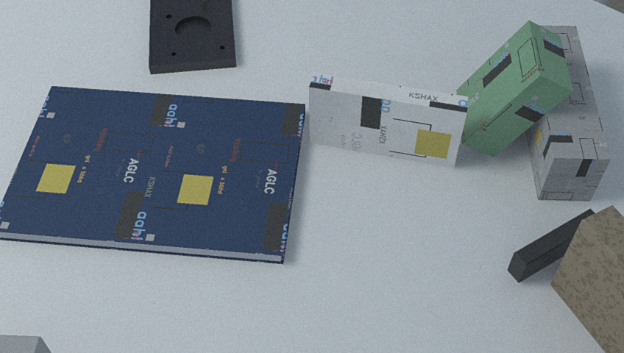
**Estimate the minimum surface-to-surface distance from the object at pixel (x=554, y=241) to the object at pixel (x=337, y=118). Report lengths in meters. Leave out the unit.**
0.087

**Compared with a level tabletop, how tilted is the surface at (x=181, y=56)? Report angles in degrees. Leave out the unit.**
0

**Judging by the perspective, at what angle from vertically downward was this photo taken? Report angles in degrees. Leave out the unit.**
37

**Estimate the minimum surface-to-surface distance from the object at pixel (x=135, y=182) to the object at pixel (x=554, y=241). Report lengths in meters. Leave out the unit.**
0.148

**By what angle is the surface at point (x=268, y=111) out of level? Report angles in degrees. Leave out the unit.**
0

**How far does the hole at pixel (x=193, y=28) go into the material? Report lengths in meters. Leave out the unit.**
0.005

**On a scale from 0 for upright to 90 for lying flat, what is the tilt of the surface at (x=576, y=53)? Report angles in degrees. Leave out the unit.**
90

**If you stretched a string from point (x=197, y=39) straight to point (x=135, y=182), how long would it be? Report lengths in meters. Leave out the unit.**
0.157

